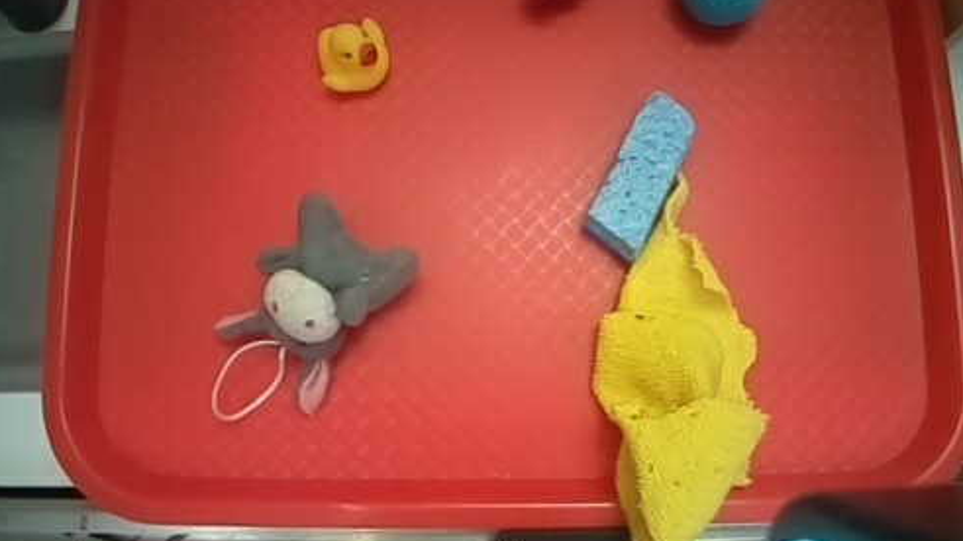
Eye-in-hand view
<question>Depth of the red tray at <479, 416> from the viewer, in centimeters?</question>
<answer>Maybe 30.1 centimeters.</answer>
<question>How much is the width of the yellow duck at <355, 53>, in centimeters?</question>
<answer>It's about 3.3 centimeters across.</answer>
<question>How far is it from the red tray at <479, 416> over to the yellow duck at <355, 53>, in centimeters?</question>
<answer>approx 18.1 centimeters</answer>
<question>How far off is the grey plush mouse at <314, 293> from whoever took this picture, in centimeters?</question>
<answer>It's about 27.1 centimeters away.</answer>
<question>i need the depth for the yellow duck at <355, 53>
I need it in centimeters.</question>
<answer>It's 30.3 centimeters away.</answer>
